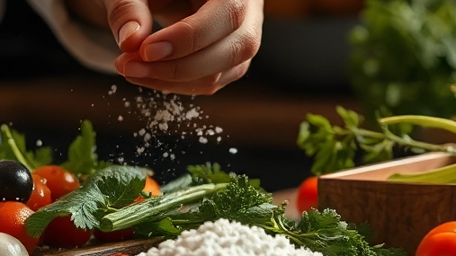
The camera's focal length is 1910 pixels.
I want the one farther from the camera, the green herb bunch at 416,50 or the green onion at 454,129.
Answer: The green herb bunch, it's more distant.
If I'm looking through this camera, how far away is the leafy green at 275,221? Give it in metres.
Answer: Depth: 1.138 metres.
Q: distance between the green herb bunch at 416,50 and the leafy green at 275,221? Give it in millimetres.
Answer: It's about 512 millimetres.
